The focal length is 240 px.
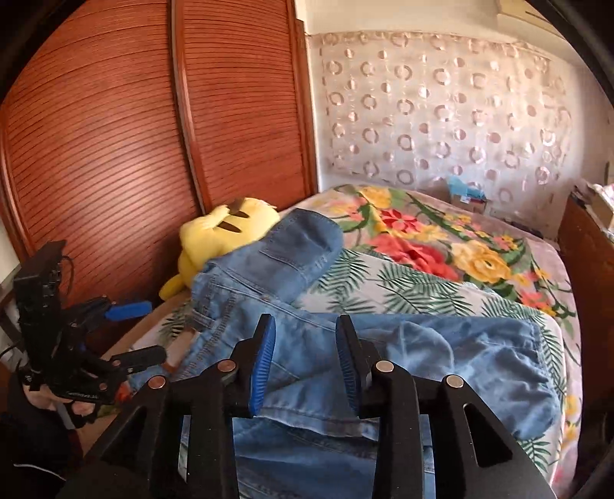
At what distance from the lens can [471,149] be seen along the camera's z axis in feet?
4.41

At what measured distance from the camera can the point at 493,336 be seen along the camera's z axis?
0.795ft

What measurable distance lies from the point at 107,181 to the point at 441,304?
917 millimetres

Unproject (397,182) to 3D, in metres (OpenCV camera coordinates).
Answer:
(0.817, -0.714, 1.876)

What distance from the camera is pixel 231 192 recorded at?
0.95 m

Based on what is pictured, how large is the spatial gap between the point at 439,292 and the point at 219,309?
341 millimetres

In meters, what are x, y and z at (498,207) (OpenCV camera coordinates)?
(1.555, -0.450, 1.383)

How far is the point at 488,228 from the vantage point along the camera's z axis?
0.97 meters

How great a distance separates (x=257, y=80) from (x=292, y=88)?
25.4 centimetres

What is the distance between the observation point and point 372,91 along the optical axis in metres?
1.54

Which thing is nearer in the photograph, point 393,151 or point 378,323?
point 378,323

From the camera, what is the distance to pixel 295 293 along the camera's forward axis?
1.170 ft

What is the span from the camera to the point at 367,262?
1.389ft

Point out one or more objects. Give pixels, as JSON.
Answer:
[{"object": "jeans", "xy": [422, 361]}]

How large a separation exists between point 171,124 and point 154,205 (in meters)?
0.30

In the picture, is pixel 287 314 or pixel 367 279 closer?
pixel 287 314

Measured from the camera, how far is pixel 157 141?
2.038ft

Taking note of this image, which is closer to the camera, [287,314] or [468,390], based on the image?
[468,390]
